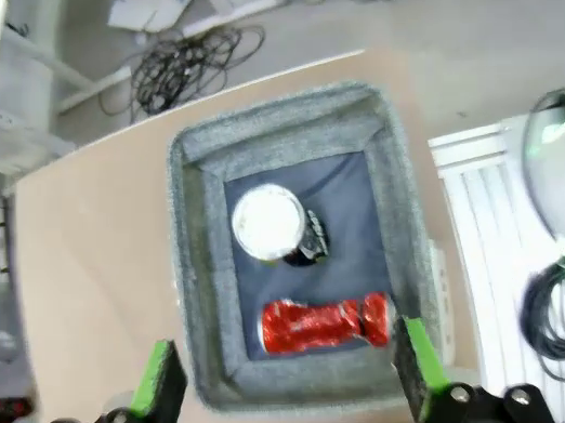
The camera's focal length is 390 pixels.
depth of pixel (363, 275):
38.8 centimetres
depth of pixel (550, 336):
43.1 centimetres
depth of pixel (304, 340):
35.5 centimetres
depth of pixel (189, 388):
41.4 centimetres
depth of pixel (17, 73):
155.1 centimetres
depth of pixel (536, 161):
46.3 centimetres
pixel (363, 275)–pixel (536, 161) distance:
31.1 centimetres
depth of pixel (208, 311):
39.7 centimetres
